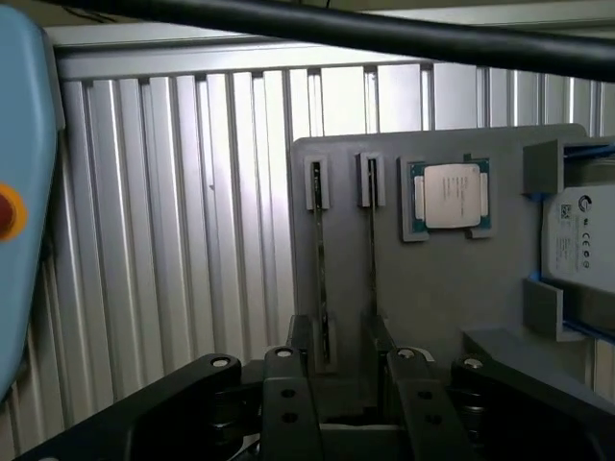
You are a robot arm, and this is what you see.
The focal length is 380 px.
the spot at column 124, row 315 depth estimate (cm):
27.8
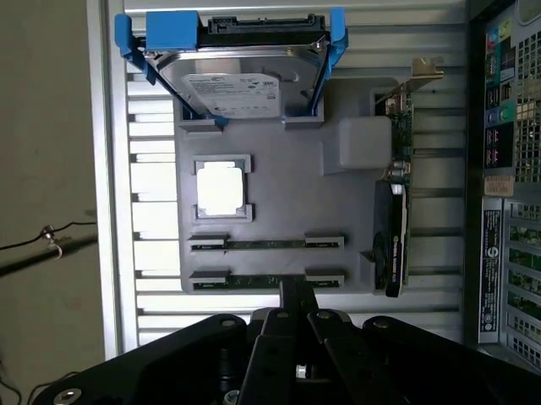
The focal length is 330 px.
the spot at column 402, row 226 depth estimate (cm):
25.1
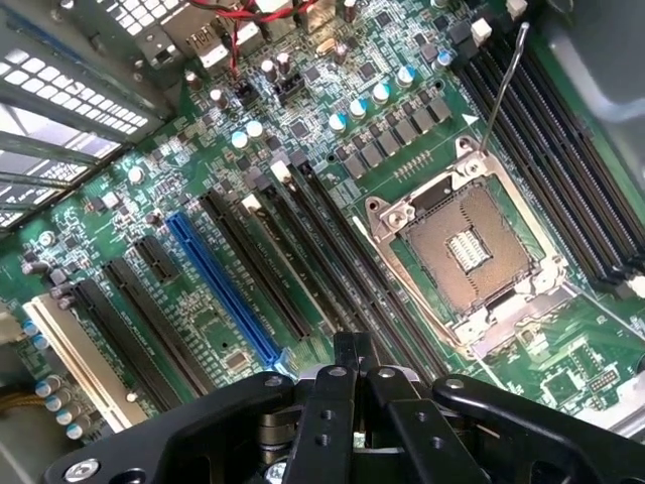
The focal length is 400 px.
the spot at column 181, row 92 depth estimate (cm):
20.3
